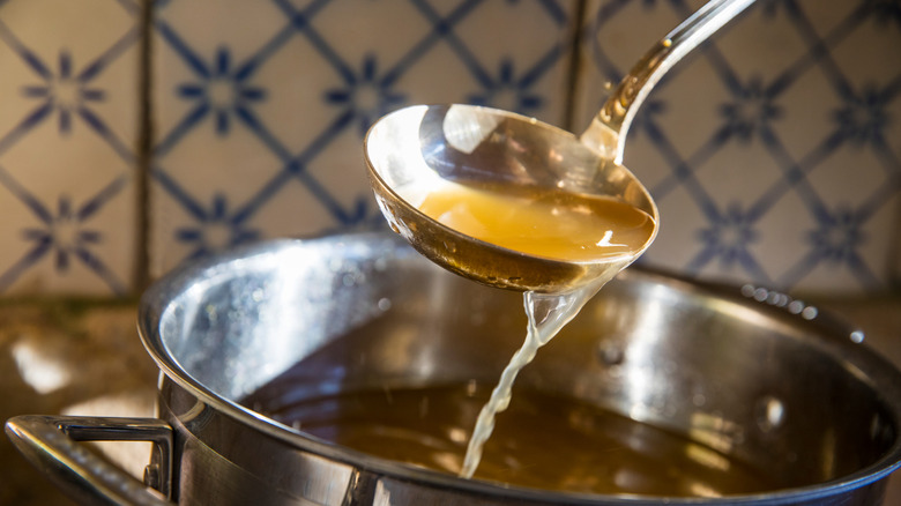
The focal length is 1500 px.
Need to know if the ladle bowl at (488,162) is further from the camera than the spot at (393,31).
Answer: no
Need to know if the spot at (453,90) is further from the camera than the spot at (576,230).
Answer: yes
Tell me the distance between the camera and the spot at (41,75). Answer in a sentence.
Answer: The camera is 53.9 cm from the spot at (41,75).
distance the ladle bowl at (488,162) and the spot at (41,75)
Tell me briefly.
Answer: Around 17.5 cm.
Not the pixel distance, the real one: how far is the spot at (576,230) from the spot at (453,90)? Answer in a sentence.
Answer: I get 14.8 cm.
